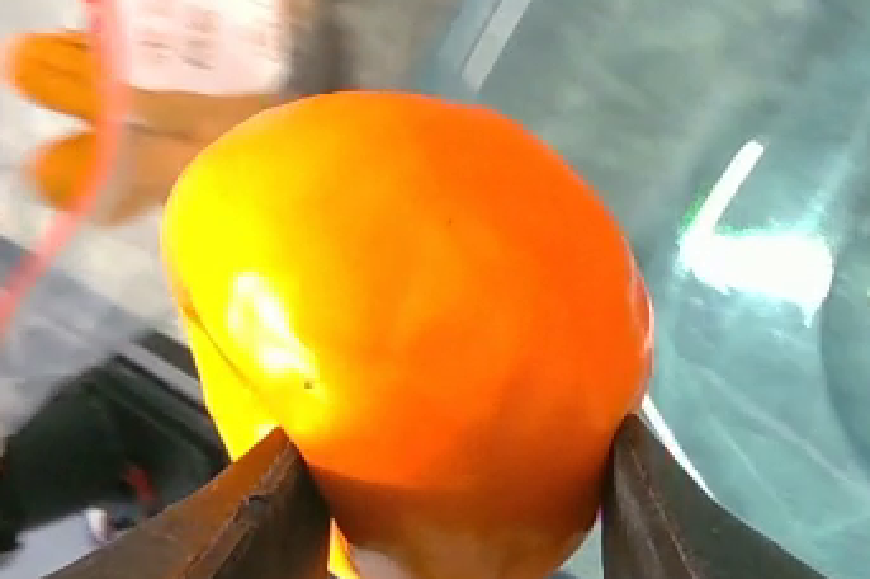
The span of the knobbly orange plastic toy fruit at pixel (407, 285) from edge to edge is 6.9 centimeters.
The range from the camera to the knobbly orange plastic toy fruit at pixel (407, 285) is 11.4 centimeters.
